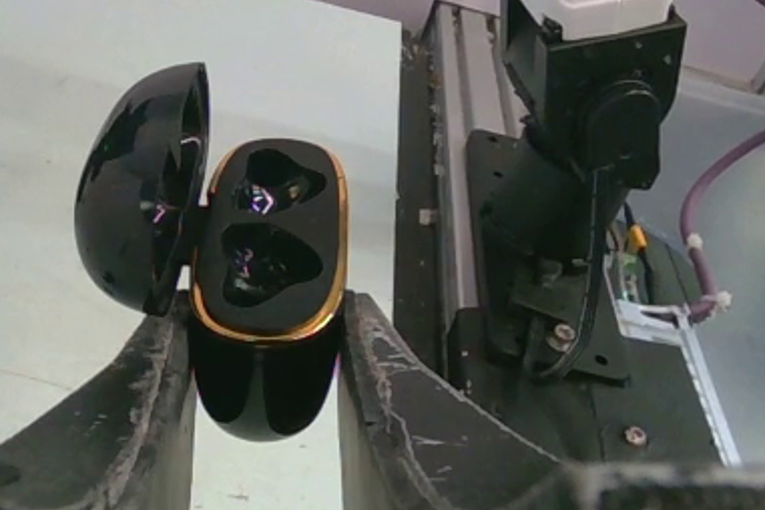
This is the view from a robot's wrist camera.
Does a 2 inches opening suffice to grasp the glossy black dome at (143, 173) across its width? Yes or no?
yes

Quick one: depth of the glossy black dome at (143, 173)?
That's 12.0 centimeters.

